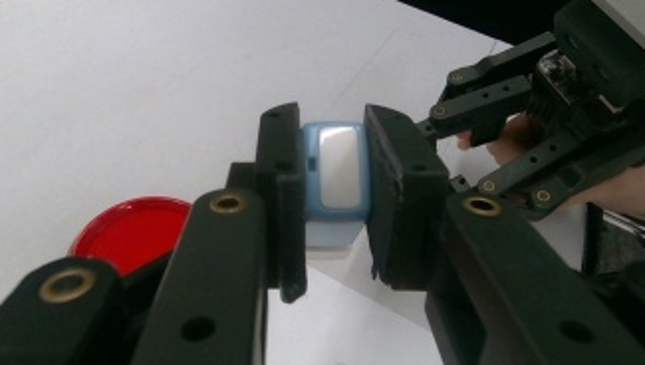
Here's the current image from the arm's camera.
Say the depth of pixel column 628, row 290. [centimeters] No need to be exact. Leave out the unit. 6
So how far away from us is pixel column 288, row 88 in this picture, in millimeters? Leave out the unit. 341
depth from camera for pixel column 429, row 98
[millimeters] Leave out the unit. 371
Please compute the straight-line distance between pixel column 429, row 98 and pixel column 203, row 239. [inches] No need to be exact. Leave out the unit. 13
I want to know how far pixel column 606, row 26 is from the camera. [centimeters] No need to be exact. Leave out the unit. 17
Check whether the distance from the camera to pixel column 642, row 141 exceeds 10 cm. yes
